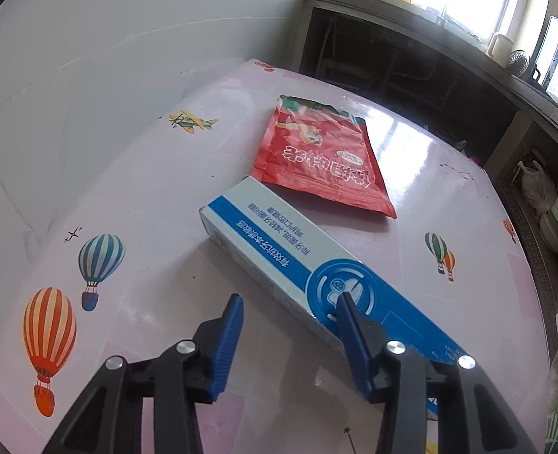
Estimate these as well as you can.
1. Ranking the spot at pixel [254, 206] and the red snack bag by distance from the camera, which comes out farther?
The red snack bag
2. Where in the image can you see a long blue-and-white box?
[286, 260]
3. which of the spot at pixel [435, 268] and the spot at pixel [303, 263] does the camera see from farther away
The spot at pixel [435, 268]
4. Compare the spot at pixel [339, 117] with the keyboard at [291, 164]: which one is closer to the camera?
I'd need a view that shows the keyboard, and this one doesn't.
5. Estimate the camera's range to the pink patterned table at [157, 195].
0.190 meters
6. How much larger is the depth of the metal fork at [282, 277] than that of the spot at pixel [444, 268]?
I can't answer that: there isn't a metal fork in the photo.
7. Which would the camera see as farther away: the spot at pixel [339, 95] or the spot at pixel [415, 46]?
The spot at pixel [415, 46]
